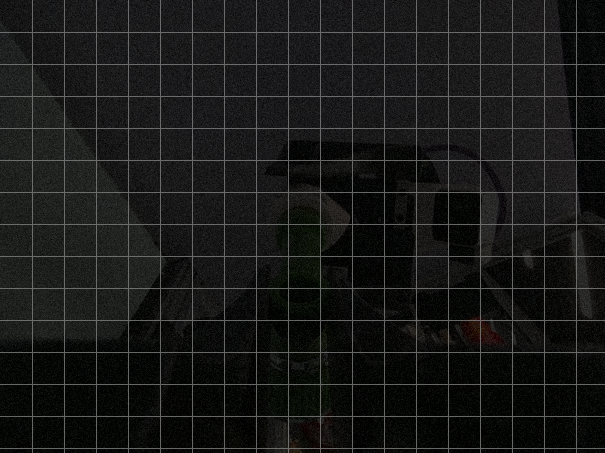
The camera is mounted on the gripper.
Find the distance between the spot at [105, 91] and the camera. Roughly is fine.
about 73 cm
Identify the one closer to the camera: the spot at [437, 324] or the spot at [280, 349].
the spot at [280, 349]
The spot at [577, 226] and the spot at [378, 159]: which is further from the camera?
the spot at [577, 226]
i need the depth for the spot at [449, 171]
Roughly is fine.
about 82 cm
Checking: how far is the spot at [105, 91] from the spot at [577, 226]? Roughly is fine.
about 109 cm
